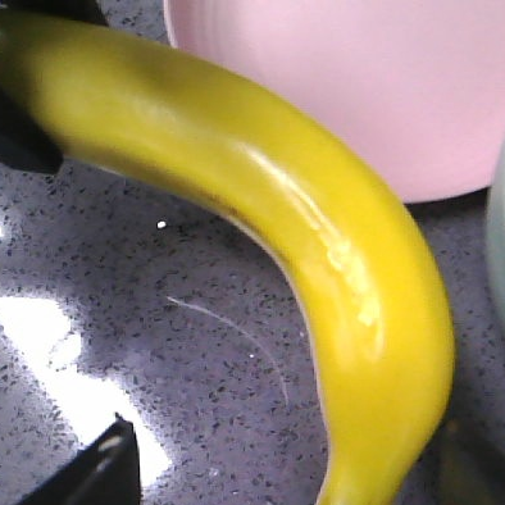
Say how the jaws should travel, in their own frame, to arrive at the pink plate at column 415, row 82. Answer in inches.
right 2.3 in, then up 2.4 in, then forward 8.3 in
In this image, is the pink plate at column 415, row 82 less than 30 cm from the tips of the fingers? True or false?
true
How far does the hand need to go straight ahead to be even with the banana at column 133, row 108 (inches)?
2.9 in
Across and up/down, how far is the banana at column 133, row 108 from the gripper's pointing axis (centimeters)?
left 4.1 cm, then up 5.9 cm
